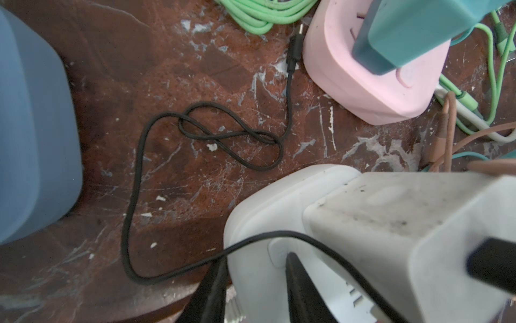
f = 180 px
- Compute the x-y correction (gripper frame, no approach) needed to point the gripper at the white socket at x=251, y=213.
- It's 0.2 centimetres left and 2.3 centimetres up in the gripper's frame.
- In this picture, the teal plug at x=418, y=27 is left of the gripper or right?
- Right, no doubt.
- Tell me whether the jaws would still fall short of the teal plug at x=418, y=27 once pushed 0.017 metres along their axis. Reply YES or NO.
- YES.
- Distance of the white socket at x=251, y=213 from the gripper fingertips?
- I'd put it at 2.6 centimetres.
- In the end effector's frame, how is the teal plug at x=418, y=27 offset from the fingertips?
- In gripper coordinates, the offset from the fingertips to the teal plug at x=418, y=27 is 7.2 centimetres right, 10.1 centimetres up and 3.3 centimetres forward.
